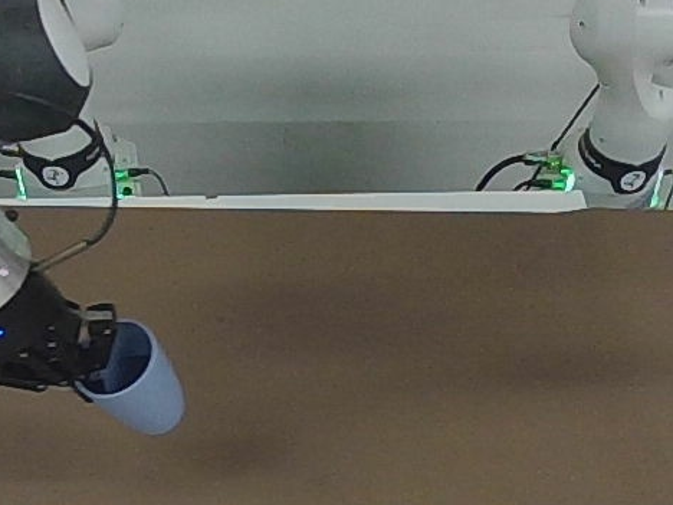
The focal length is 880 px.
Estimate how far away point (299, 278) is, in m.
1.17
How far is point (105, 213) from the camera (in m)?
1.23
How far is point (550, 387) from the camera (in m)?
1.08
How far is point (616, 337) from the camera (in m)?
1.11
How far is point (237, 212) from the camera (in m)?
1.24
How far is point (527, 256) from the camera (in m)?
1.20
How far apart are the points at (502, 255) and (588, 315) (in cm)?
14.8
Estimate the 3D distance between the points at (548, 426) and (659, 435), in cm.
12.7
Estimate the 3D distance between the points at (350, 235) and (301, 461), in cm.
36.3
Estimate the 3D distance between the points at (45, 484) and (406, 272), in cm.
52.8
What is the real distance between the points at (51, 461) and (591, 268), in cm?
73.1
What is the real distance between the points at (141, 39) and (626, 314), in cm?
110.1
